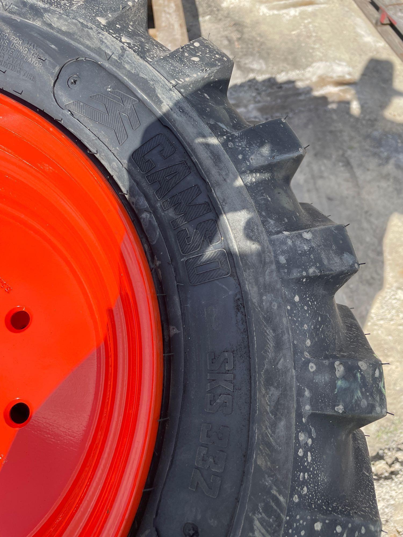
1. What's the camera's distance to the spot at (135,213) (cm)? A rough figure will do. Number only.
45
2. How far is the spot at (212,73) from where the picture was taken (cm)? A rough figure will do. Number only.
48
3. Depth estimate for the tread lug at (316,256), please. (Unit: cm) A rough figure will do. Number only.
43
